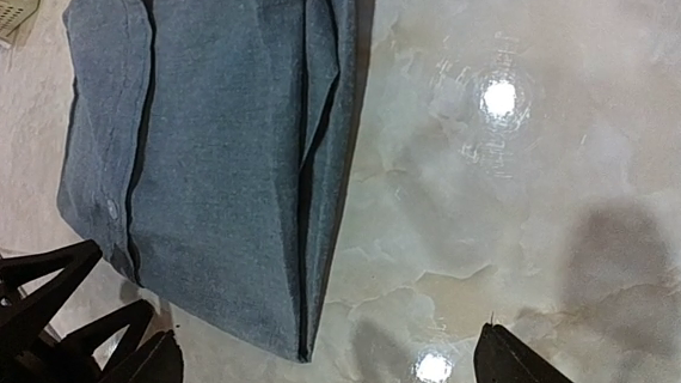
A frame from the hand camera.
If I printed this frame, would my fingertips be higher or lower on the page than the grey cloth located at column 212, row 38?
lower

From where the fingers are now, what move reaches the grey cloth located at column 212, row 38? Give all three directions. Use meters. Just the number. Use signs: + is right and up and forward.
[-0.053, 0.056, 0.123]

